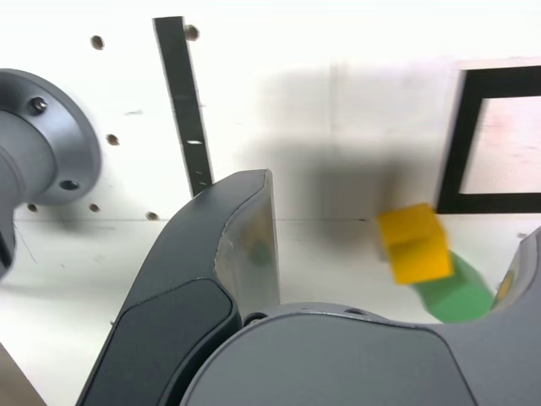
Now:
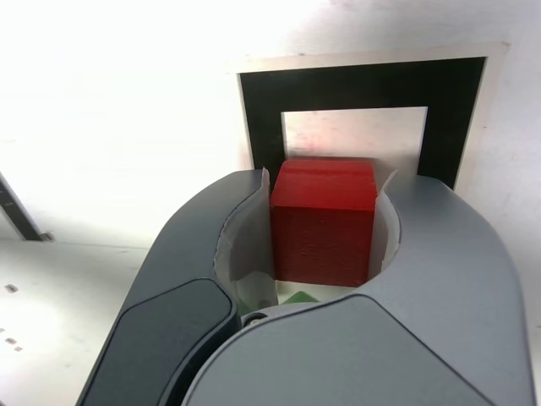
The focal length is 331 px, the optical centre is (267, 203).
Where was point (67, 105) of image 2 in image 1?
[309, 92]
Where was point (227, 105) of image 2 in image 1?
[446, 93]
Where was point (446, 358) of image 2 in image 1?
out of view
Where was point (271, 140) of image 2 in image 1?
[470, 121]
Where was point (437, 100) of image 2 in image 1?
out of view
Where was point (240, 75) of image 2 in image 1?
[467, 72]
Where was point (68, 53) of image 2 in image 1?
[332, 52]
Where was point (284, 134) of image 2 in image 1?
[482, 115]
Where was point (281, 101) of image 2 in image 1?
[488, 90]
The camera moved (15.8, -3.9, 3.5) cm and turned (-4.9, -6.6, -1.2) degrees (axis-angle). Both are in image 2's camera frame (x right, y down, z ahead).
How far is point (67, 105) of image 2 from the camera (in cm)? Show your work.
Same point in image 1: (309, 92)
Lens distortion: small
With the camera's turn undone = (309, 92) rotated by (4.9, 6.6, 1.2) degrees = (353, 58)
Parallax in x = 353 - 67 = 286 px
Pixels from centre = 353 - 267 = 86 px
Depth = (focal length * move right - pixels from centre * move ahead) / parallax = (331 * 15.8 - 86 * 3.5) / 286 = (5229.8 - 301) / 286 = 4928.8 / 286 = 17.2 cm
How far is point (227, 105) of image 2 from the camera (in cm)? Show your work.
Same point in image 1: (446, 93)
Lens distortion: small
With the camera's turn undone = (446, 93) rotated by (4.9, 6.6, 1.2) degrees = (509, 55)
Parallax in x = 509 - 227 = 282 px
Pixels from centre = 509 - 267 = 242 px
Depth = (focal length * move right - pixels from centre * move ahead) / parallax = (331 * 15.8 - 242 * 3.5) / 282 = (5229.8 - 847) / 282 = 4382.8 / 282 = 15.5 cm
